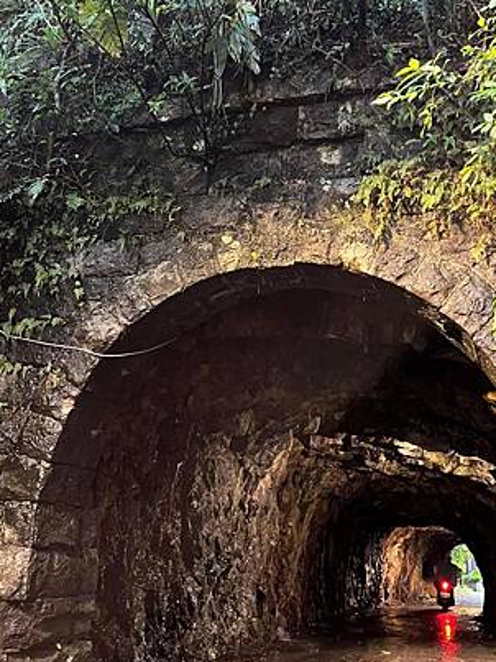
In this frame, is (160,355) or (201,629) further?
(201,629)

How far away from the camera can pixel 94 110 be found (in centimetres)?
556

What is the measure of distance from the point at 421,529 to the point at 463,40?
19.2 meters

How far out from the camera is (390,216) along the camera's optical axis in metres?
5.08

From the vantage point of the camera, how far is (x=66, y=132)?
5.70 meters

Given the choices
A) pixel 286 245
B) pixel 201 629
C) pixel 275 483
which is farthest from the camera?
pixel 275 483

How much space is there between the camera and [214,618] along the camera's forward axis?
8.09 metres

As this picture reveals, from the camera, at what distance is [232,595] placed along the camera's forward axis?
8.67 metres

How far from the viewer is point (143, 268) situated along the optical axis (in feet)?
17.9

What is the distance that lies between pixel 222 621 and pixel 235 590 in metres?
0.50

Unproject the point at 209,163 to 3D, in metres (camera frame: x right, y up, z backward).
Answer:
(-0.25, 1.08, -5.46)

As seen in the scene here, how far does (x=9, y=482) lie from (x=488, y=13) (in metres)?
4.04

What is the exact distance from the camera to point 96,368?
536 cm

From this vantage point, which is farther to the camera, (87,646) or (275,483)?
(275,483)

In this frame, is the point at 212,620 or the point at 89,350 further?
the point at 212,620

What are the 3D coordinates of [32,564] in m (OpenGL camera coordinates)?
(-1.30, -1.40, -5.14)

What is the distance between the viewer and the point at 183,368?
6.57 meters

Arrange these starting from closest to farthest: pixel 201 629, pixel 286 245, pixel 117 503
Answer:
pixel 286 245 < pixel 117 503 < pixel 201 629

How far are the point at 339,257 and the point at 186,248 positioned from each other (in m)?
0.98

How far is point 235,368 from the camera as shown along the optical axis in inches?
286

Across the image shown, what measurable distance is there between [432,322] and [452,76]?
1.61 meters

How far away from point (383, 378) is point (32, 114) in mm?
3945

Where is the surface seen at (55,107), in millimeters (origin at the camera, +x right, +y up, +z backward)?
(-1251, 1448, -5513)
